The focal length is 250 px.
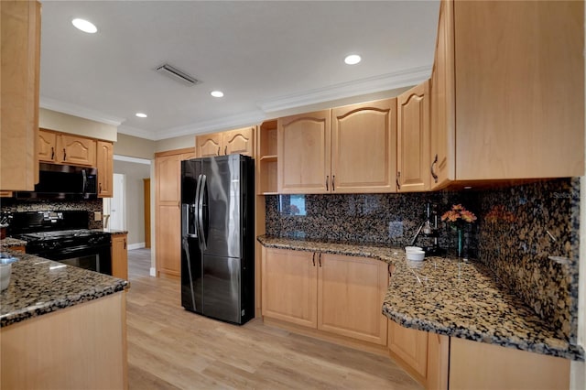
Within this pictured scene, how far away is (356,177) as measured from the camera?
2396 millimetres

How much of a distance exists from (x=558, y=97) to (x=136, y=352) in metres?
3.16

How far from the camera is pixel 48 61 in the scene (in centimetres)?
221

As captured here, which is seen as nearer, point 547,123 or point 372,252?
point 547,123

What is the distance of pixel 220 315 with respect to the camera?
2.80 meters

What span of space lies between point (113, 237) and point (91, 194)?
0.67 metres

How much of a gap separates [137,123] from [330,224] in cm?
349

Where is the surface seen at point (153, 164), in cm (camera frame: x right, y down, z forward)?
(-260, -57, 466)

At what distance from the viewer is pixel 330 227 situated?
9.25 feet

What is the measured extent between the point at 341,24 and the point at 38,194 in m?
3.86

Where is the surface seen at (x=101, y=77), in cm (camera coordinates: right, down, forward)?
(-193, -118, 252)

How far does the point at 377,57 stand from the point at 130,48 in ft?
6.69

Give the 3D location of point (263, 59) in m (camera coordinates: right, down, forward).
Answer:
(-0.26, -1.19, 2.18)

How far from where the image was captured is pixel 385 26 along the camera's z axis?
69.9 inches

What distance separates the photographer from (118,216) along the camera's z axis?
22.4ft

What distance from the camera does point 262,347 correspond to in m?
2.32

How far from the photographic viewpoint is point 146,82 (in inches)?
104

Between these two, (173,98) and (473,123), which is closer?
(473,123)

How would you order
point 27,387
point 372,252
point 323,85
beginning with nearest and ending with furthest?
point 27,387, point 372,252, point 323,85

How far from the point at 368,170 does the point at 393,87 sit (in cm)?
92

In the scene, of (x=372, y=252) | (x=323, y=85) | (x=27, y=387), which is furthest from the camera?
(x=323, y=85)

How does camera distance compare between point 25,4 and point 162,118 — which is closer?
point 25,4

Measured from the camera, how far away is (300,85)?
2.69m
